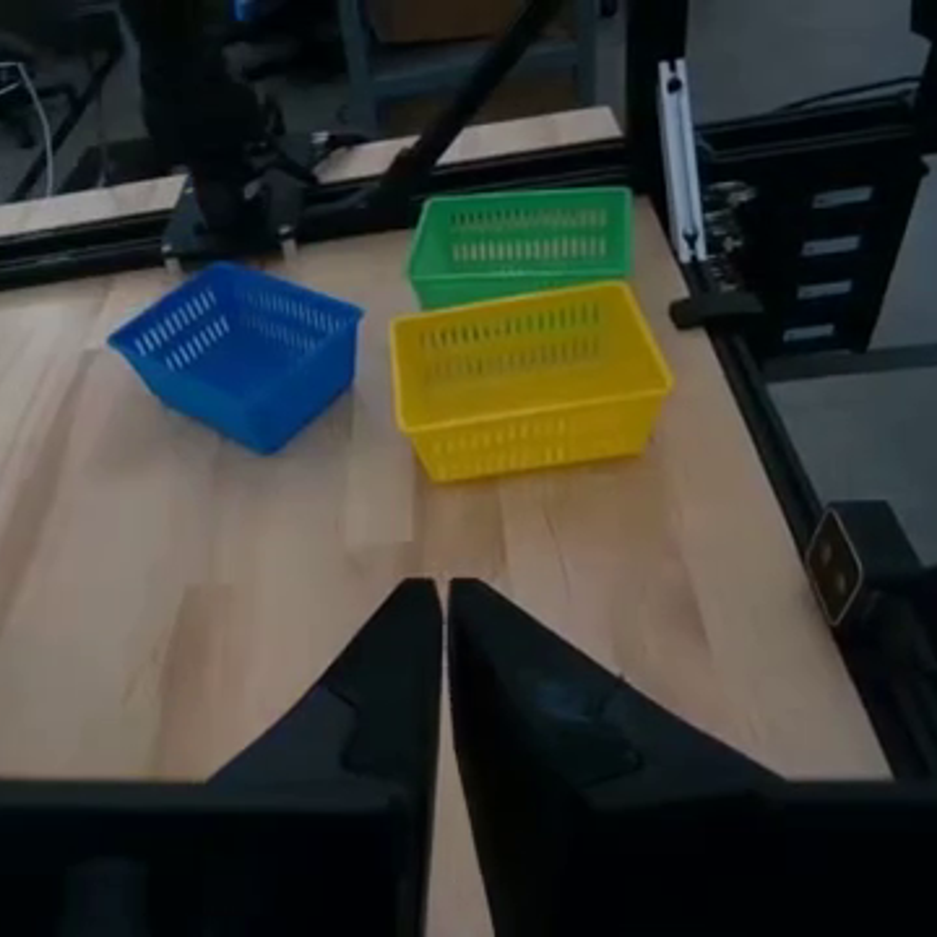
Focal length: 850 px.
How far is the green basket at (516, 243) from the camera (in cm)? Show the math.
Actual size ≈ 15.9 cm
Edges: (411, 255), (631, 237)
Apparent size = sqrt((631 - 411)^2 + (255 - 237)^2) = 221 px
Distance = focal length * actual size / apparent size = 850 * 15.9 / 221 = 61.2 cm
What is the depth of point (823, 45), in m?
2.797
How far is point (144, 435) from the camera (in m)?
0.604
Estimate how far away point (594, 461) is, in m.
0.512
